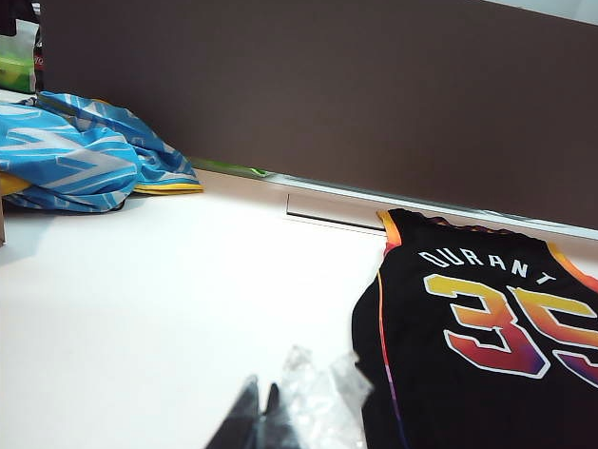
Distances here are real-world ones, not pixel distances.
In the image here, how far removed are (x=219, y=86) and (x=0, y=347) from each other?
49.0cm

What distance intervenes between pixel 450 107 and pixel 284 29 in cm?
28.6

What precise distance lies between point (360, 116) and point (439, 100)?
126mm

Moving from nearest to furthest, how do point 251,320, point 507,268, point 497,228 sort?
point 251,320 < point 507,268 < point 497,228

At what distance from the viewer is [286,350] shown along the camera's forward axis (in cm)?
37.3

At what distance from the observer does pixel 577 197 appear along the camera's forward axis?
0.753 metres

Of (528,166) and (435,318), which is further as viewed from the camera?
(528,166)

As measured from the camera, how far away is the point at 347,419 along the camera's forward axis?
1.042ft

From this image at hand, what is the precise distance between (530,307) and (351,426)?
323 mm

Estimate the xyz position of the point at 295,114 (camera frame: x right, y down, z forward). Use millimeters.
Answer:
(-6, -179, 703)

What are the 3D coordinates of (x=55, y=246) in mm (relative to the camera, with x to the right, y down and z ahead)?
(-254, 23, 457)

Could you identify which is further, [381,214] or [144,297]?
[381,214]

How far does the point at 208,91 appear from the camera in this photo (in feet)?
2.274

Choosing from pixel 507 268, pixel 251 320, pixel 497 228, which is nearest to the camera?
pixel 251 320

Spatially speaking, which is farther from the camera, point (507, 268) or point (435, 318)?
point (507, 268)

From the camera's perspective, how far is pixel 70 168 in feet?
1.679

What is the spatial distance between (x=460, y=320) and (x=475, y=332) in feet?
0.077

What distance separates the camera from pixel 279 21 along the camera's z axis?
642 millimetres

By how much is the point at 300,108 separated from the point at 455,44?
252 mm

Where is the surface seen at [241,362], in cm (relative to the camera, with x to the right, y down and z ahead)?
(-4.7, 11.2, 35.0)

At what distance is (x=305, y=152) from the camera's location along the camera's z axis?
733 mm

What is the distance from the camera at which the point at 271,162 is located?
74.3 centimetres

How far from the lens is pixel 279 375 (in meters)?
0.345
